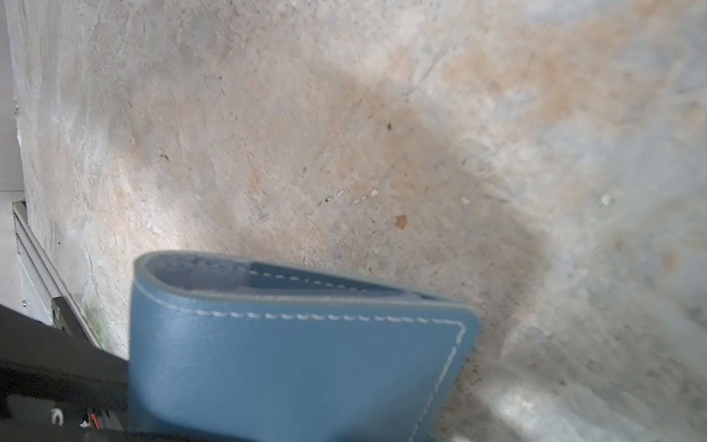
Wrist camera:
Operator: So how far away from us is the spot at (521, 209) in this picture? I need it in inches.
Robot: 3.6 in
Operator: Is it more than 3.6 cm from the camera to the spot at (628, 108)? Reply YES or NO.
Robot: YES
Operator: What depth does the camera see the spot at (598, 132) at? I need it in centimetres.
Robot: 8.4 cm
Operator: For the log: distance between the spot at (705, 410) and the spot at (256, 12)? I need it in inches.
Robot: 6.3 in
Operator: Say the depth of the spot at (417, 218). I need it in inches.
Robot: 4.3 in
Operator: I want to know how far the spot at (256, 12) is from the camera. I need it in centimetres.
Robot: 14.5 cm
